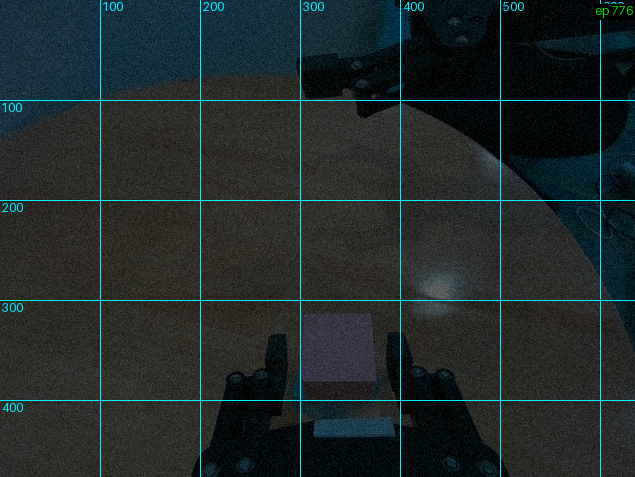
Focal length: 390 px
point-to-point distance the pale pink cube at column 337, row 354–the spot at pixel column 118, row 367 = 16.7 centimetres
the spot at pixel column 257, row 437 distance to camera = 10.4 centimetres
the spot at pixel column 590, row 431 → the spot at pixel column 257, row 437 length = 21.7 centimetres
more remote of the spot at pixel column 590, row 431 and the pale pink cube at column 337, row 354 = the spot at pixel column 590, row 431
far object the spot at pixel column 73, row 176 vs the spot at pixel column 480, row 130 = the spot at pixel column 480, row 130
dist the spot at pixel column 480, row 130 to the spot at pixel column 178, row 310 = 88.2 centimetres
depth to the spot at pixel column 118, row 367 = 25.0 centimetres
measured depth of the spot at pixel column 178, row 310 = 27.4 centimetres
